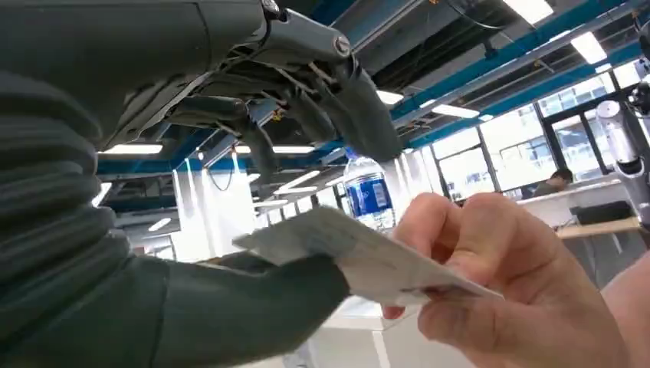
distance from camera to pixel [359, 185]	47.4 centimeters
distance from camera to pixel [365, 308]	42.2 centimeters
distance from camera to pixel [350, 312]	42.5 centimeters
distance from camera to pixel [356, 181]	47.9 centimeters
distance from camera to pixel [364, 310]	41.8 centimeters
range pixel [356, 181] to pixel [365, 308]	17.4 centimeters
